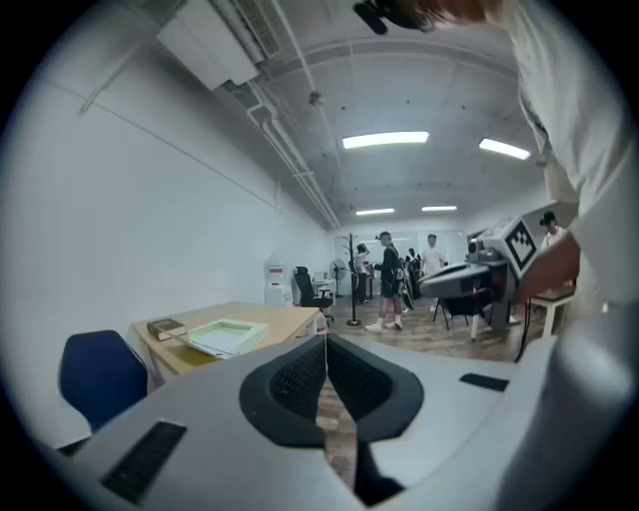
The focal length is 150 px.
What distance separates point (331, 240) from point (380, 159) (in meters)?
3.388

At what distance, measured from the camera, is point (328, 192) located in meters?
4.838

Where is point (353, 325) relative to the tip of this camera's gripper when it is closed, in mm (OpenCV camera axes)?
(581, 1246, 2536)

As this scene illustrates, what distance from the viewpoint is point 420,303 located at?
3475 mm

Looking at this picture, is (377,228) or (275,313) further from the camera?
(377,228)

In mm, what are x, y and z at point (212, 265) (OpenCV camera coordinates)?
(-1088, 91, 1291)

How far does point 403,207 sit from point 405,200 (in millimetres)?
348

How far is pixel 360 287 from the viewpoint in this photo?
429.4 cm

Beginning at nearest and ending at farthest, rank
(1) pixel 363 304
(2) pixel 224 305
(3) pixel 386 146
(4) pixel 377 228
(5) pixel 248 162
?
(2) pixel 224 305 → (5) pixel 248 162 → (3) pixel 386 146 → (1) pixel 363 304 → (4) pixel 377 228

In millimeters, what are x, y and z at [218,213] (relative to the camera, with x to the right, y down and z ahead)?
(-1104, -464, 1376)

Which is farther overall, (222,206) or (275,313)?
(222,206)

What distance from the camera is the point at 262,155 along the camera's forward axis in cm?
209.1

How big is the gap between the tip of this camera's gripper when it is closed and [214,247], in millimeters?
1648

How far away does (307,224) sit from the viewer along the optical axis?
3.978 meters

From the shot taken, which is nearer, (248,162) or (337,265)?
(248,162)

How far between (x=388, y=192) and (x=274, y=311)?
5158 millimetres

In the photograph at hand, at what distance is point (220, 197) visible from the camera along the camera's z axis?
1392 mm

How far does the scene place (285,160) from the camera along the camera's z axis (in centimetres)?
209.3

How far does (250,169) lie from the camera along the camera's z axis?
183.8cm

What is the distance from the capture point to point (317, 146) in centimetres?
293.6

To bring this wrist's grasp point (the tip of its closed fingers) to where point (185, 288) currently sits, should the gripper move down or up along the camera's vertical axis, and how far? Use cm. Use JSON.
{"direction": "down", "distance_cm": 21.8}

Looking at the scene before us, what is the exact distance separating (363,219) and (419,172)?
2539 millimetres

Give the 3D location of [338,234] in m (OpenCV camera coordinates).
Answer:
(0.649, -0.896, 5.851)

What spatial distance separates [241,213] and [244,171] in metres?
0.607

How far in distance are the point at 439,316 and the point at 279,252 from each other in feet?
10.580

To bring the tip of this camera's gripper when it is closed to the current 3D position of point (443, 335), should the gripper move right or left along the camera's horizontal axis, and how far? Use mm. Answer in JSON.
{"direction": "right", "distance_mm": 1774}

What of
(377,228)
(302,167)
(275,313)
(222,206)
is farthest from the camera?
(377,228)
